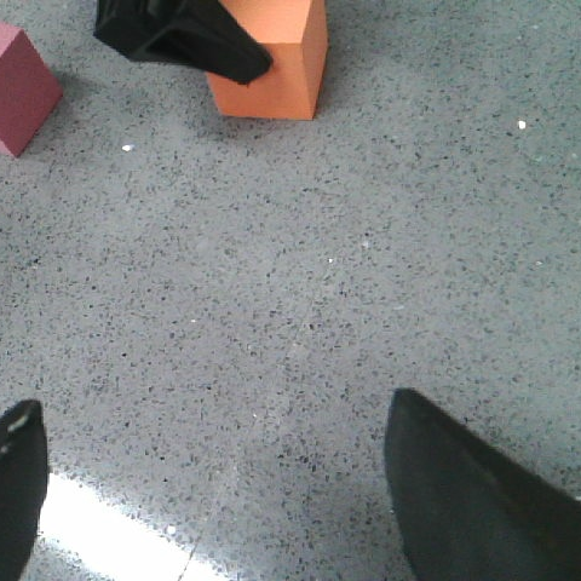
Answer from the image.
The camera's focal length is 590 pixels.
**tool tip to the orange cube, in tool frame**
3.5cm right; 8.3cm up; 24.9cm forward.

